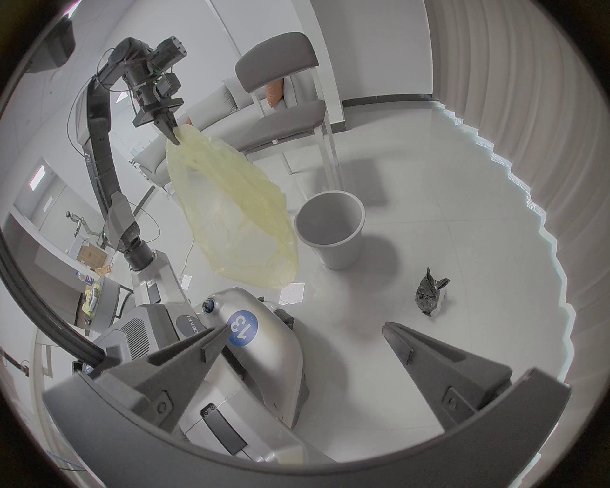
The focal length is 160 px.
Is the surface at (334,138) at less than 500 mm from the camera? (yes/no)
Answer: No
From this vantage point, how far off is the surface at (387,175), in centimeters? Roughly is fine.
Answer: 83 cm
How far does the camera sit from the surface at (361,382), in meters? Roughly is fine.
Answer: 0.43 m
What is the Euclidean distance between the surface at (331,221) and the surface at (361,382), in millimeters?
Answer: 609 mm
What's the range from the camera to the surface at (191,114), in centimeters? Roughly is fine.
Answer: 148 cm
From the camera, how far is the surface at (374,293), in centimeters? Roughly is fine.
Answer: 57 cm
